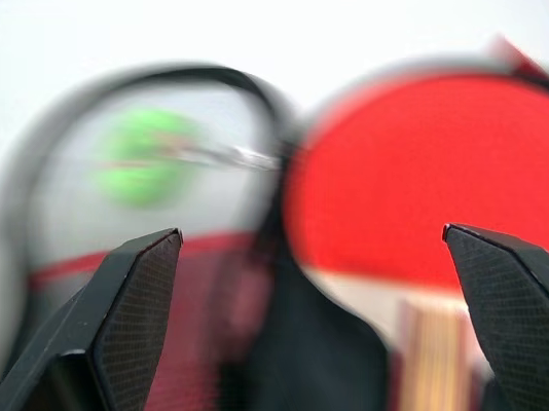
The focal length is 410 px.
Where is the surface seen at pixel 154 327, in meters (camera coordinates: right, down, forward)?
(-0.025, 0.025, 0.084)

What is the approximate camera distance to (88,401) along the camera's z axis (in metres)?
0.062

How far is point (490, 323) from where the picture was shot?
86 mm

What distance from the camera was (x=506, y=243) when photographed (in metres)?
0.083

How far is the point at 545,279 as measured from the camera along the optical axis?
0.071 metres

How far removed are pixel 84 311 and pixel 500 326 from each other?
7.8 centimetres

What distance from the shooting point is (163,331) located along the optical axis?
0.090m

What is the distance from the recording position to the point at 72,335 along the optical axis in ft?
0.199

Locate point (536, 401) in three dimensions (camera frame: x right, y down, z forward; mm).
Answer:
(46, 34, 70)

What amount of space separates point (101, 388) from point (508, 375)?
0.075 meters

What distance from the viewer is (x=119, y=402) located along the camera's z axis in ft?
0.217

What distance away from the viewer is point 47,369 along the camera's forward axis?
0.057m

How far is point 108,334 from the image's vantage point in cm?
6.4

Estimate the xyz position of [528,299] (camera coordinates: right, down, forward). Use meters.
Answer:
(0.046, 0.017, 0.073)
